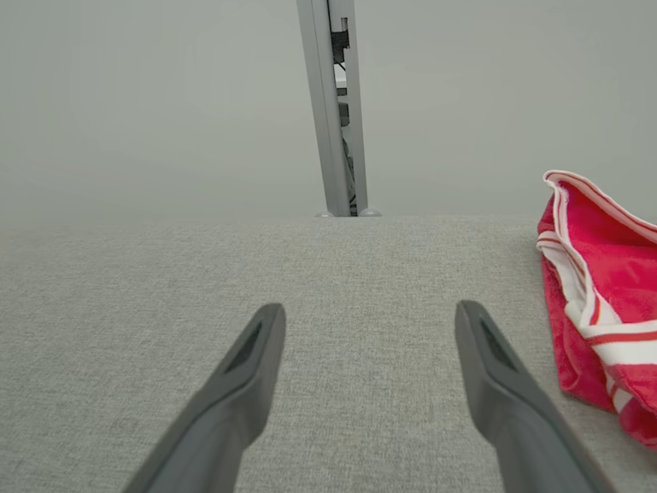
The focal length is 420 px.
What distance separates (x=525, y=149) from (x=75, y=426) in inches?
21.34

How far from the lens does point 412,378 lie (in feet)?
0.598

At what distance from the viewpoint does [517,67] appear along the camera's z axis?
1.589ft

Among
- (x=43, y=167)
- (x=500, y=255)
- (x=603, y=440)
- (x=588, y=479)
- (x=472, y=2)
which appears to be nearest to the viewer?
(x=588, y=479)

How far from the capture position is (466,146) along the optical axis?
21.54 inches

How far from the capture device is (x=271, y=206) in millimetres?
642

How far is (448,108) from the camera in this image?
52.8cm

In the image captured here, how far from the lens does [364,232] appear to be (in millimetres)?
317

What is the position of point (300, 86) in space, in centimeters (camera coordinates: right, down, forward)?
(-3.6, -20.6, 54.6)

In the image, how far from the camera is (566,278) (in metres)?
0.204

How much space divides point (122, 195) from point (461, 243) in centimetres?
57.0

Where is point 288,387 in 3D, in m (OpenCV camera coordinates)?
(-0.018, 0.062, 0.187)

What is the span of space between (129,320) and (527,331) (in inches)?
8.33

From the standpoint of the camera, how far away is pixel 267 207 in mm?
643

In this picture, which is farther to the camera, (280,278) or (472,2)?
(472,2)

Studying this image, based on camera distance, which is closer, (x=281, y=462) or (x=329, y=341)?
(x=281, y=462)

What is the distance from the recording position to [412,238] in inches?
11.73

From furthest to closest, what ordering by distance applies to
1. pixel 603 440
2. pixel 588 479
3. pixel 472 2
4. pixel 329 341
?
1. pixel 472 2
2. pixel 329 341
3. pixel 603 440
4. pixel 588 479

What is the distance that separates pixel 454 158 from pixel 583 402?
0.444 m

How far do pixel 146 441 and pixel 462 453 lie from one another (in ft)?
0.404

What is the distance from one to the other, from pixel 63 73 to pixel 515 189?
634 mm

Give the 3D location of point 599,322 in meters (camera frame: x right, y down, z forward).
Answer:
(0.108, 0.031, 0.160)

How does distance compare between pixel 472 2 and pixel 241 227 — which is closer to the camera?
pixel 241 227
